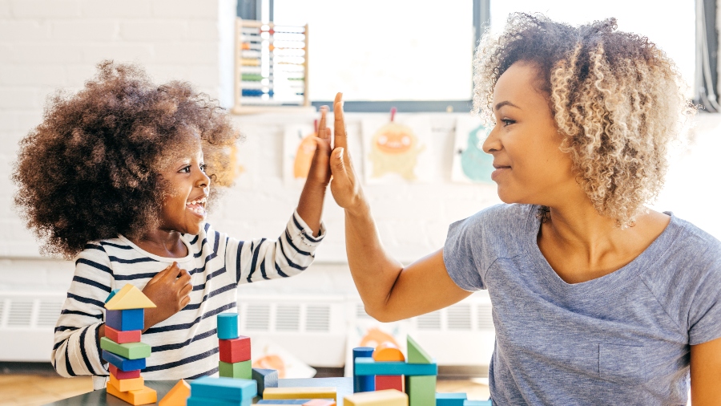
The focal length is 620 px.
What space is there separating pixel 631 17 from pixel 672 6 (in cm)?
17

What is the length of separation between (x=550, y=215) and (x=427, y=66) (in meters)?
1.67

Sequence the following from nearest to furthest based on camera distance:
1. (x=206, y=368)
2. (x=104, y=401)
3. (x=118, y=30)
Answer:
(x=104, y=401) → (x=206, y=368) → (x=118, y=30)

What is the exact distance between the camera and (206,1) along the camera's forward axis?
229cm

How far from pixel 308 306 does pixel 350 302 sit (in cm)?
16

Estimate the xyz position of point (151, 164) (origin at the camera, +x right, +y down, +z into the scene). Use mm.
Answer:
(-405, -75, 1194)

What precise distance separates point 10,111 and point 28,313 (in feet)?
2.52

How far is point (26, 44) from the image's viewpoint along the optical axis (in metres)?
2.34

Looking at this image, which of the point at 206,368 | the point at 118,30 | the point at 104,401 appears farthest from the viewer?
the point at 118,30

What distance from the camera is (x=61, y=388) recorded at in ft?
7.00

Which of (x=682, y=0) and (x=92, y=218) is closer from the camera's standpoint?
(x=92, y=218)

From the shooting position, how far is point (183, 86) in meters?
1.38

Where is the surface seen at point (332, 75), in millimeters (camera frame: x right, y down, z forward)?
(-118, -526, 2561)

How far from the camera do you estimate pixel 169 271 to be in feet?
3.14

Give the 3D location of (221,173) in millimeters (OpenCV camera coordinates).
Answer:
(-329, -69, 1465)

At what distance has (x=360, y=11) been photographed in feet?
8.30

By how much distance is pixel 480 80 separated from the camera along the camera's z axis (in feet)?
3.60

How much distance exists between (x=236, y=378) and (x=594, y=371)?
469 mm

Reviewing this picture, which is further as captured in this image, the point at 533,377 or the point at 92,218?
the point at 92,218

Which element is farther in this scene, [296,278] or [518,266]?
[296,278]

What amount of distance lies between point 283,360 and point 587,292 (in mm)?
1560

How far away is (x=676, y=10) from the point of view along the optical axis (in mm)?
2488

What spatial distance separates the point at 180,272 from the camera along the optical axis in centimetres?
99
